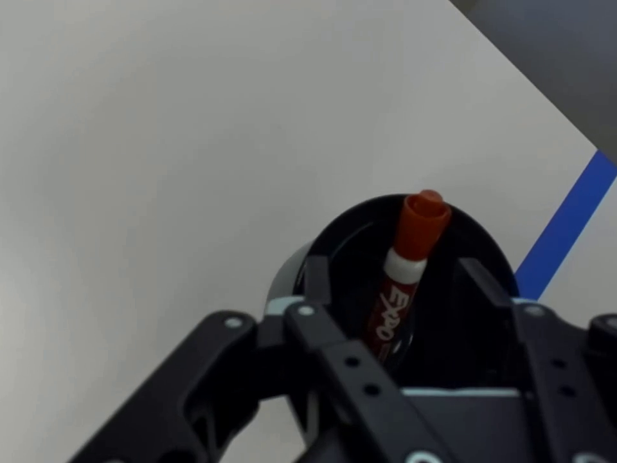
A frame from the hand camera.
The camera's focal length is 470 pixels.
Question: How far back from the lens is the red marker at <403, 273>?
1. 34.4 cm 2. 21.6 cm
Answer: 2

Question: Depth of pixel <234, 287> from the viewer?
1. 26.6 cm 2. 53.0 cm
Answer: 1

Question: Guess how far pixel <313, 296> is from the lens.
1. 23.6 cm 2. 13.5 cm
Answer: 2

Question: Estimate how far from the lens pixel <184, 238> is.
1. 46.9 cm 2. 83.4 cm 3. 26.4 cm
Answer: 3

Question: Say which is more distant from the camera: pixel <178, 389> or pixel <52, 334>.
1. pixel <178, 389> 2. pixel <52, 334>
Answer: 2

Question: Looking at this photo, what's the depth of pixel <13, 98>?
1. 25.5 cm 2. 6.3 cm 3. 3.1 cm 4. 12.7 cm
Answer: 1

